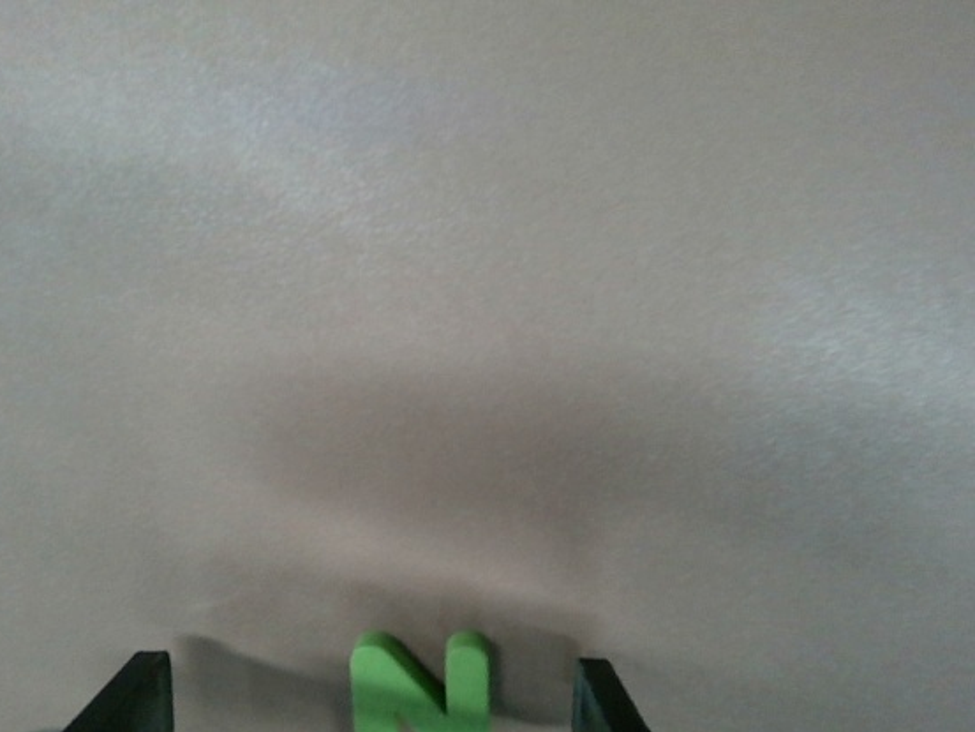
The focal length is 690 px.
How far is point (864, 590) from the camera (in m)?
0.143
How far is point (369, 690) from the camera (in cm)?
14.8
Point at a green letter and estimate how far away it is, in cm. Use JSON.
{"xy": [397, 688], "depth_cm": 14.7}
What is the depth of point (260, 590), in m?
0.153
